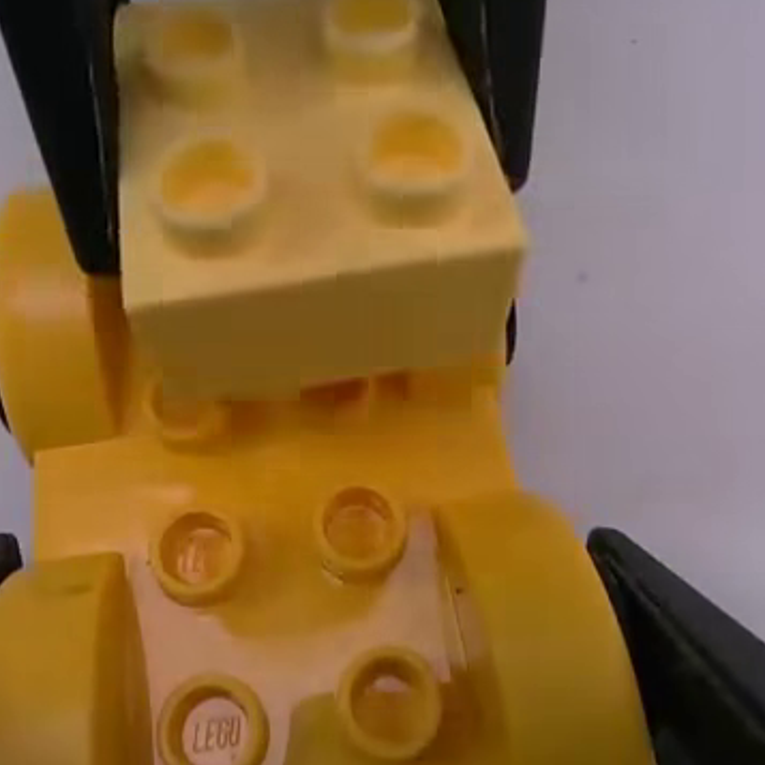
To aim straight at the block seen at (322,230), how far up or down in the gripper's own frame should the gripper travel? Use cm. Answer in a sentence. That's 4.5 cm up, gripper frame.
lateral offset of the block seen at (322,230) from the gripper fingers? Use cm. Tell me briefly. 0.1 cm to the right or so.
